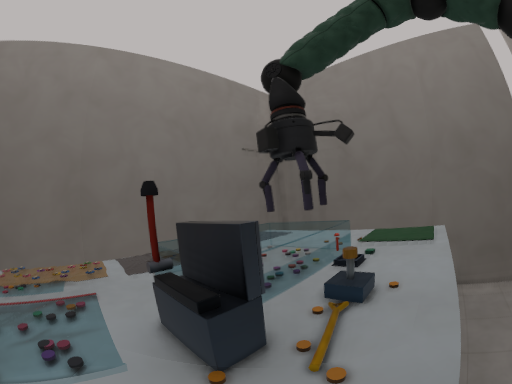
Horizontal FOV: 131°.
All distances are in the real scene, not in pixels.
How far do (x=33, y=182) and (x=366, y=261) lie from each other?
2.024 meters

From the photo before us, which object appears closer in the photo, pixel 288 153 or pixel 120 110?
pixel 288 153

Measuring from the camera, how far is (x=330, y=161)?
2389 mm

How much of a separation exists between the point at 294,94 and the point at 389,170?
2.009 m

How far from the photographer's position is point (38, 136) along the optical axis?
1.060 m

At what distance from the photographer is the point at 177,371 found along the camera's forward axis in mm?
249

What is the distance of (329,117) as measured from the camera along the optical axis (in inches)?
92.91

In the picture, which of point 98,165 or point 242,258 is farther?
point 98,165

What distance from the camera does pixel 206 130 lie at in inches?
86.23

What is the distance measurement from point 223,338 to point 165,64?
7.745 feet

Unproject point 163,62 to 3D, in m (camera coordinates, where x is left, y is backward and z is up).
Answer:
(0.931, -1.863, 1.303)

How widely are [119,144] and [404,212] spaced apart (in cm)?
261.0

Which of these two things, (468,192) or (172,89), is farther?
(172,89)

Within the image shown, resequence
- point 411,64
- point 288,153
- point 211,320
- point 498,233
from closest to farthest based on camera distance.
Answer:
1. point 211,320
2. point 288,153
3. point 498,233
4. point 411,64

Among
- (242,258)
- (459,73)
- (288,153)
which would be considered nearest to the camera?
(242,258)

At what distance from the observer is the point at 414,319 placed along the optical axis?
11.52 inches

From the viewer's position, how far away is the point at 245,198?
2.476 metres

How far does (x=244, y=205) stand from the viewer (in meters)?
2.455

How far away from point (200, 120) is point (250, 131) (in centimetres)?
70.2

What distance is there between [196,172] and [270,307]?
1761 mm

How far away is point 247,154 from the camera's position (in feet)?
8.425

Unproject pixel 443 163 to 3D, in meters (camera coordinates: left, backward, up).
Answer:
(-1.703, -1.526, 0.259)

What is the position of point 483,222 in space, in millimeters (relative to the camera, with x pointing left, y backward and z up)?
(-2017, -1239, -270)
